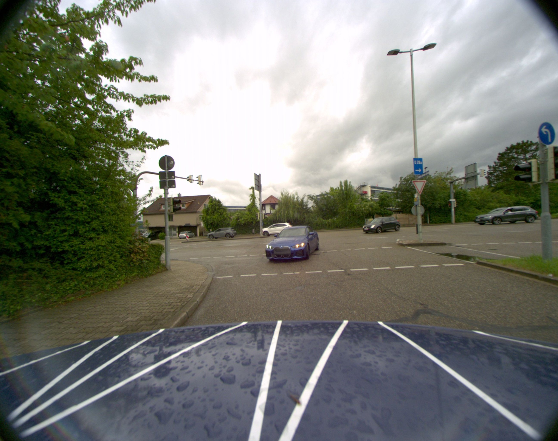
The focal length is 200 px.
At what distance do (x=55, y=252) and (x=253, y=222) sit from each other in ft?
108

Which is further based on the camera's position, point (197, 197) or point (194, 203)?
point (197, 197)

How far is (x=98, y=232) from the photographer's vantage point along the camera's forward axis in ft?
15.1

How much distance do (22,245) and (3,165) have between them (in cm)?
149

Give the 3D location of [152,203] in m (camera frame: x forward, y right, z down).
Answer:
(7.97, -5.18, -0.77)

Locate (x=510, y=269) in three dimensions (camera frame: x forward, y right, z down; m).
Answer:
(5.30, 6.23, 1.25)

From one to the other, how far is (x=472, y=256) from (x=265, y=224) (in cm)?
3064

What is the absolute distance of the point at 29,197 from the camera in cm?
366

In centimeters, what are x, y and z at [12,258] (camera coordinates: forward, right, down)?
(353, -482, 65)

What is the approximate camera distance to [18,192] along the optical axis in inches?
139

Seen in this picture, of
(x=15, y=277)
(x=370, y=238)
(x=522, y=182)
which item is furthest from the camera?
(x=370, y=238)

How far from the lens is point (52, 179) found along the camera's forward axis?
3802 mm

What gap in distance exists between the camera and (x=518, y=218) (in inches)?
734

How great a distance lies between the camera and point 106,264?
191 inches

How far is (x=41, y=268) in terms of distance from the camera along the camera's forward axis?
387cm

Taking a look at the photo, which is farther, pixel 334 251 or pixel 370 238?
pixel 370 238

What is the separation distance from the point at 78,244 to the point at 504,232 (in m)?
23.8

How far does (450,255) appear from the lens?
8.34 metres

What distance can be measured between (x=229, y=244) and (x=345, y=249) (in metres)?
11.7

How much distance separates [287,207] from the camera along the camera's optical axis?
1351 inches

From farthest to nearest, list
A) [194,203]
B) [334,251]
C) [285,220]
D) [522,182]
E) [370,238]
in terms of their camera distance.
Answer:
[194,203] → [285,220] → [370,238] → [334,251] → [522,182]

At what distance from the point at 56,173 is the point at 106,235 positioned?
157cm

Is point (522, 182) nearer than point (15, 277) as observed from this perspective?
No
